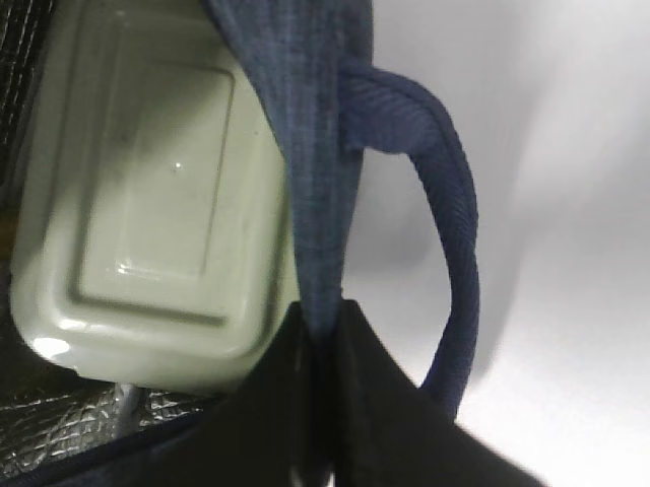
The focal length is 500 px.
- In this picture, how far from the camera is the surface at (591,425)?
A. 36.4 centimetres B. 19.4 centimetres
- B.
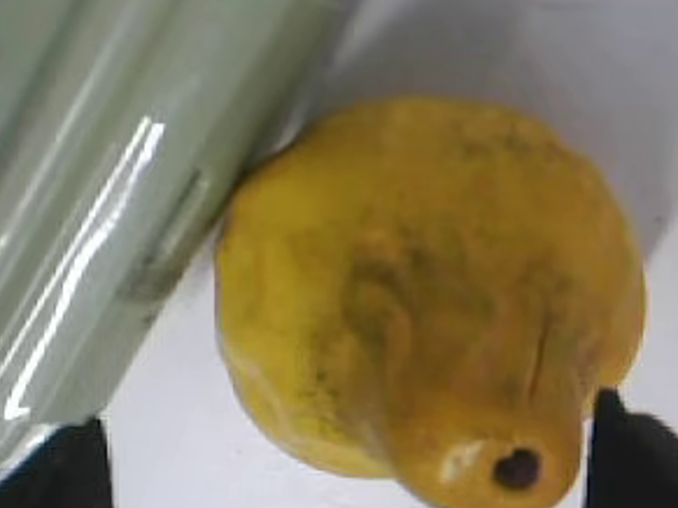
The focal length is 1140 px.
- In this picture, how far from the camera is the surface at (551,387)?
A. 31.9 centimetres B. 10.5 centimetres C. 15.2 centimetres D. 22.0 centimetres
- C.
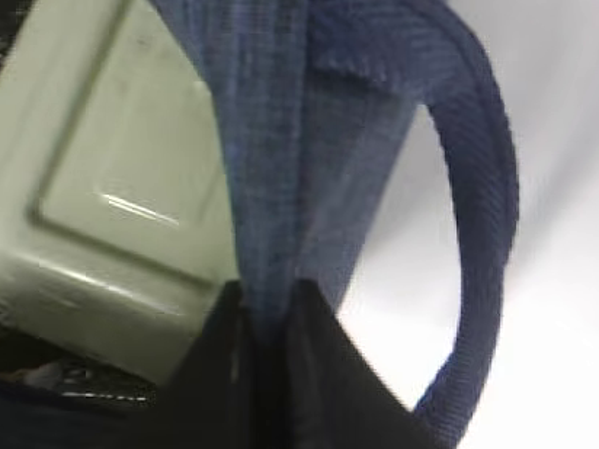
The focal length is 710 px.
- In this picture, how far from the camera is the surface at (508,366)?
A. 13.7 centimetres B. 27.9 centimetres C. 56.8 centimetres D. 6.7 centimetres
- B.
